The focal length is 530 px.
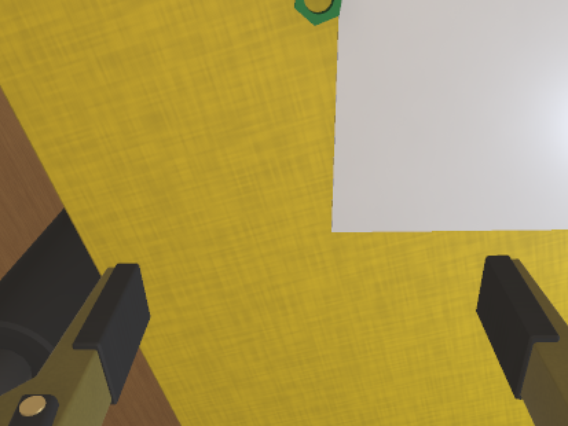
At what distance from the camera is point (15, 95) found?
342mm

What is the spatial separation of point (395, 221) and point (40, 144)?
0.246 meters

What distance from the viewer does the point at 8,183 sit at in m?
1.155

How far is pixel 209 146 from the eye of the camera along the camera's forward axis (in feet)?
1.169

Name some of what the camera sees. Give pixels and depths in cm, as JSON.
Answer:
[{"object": "nut", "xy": [334, 3], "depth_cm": 30.5}]

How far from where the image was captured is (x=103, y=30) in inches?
12.85

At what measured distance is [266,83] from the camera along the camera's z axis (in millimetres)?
339

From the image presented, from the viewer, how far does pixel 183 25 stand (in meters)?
0.325

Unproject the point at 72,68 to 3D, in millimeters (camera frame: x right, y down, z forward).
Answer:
(-130, -89, 335)

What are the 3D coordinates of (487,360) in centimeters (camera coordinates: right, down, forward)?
(17.0, 12.3, 43.4)

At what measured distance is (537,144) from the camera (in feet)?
1.160

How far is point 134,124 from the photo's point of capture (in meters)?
0.350

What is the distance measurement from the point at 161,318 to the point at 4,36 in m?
0.219
